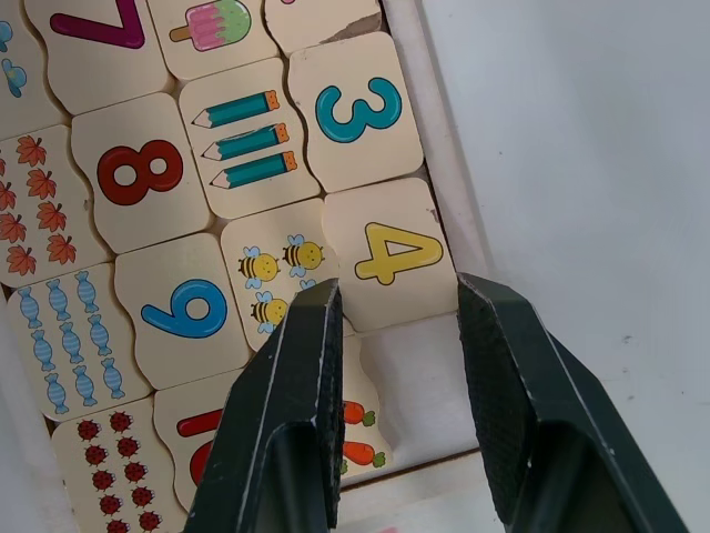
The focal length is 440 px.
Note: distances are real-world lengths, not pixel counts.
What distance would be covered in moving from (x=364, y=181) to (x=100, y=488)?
0.344 ft

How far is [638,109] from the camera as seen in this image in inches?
4.34

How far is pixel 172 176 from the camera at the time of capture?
107mm

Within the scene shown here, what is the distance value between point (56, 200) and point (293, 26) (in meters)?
0.07

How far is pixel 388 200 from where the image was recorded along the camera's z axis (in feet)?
0.36

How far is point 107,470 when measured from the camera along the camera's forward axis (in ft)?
0.37

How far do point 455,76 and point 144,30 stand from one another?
77mm

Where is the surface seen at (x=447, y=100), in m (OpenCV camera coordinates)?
(0.024, -0.041, 0.109)

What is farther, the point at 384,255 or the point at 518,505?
the point at 384,255

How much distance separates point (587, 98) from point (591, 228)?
1.31 inches

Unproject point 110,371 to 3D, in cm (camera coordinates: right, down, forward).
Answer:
(-6.2, 2.7, 11.0)

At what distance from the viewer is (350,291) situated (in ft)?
0.36

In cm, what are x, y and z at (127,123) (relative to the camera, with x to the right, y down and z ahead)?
(-5.6, -3.4, 10.6)

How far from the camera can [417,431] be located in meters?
0.12

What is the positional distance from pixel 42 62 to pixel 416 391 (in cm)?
12.4

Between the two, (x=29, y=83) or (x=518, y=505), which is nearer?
(x=518, y=505)

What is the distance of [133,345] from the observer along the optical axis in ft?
0.36

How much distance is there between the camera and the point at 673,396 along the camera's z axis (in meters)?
0.12

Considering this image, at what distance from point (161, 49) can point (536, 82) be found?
9.4cm

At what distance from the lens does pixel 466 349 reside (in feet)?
0.31
